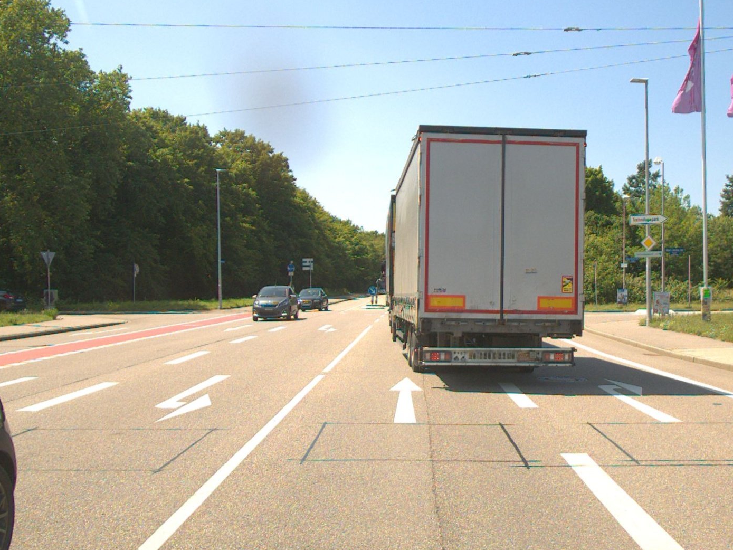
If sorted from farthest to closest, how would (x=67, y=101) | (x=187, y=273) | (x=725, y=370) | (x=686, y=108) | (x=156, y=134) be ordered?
(x=187, y=273) → (x=156, y=134) → (x=67, y=101) → (x=686, y=108) → (x=725, y=370)

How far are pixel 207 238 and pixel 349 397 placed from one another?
216 feet

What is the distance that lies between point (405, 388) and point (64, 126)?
169ft

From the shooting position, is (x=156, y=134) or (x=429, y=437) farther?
(x=156, y=134)

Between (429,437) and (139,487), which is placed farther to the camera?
(429,437)

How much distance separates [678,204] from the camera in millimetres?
62347

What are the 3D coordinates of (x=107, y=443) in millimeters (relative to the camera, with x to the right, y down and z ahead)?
(-2452, 1529, 8291)

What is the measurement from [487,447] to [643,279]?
5543cm

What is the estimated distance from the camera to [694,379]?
1386cm

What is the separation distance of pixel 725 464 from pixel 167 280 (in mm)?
65723

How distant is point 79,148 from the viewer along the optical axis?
2585 inches

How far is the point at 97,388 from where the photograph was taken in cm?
1270

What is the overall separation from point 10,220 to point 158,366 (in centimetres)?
4591

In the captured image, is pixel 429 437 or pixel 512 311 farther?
pixel 512 311

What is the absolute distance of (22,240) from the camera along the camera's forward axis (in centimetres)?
5915

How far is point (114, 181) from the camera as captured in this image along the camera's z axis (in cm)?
6319

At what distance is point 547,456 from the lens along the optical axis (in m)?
7.55

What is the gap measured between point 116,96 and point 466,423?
5826cm

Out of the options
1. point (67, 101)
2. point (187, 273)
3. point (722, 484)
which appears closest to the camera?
point (722, 484)

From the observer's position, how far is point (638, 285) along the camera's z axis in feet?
194

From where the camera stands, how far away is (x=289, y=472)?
691cm

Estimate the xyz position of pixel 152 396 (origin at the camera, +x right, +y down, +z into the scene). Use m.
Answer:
(-2.89, 1.58, 11.82)

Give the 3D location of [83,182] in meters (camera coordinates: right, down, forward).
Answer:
(-19.29, -6.04, 59.91)
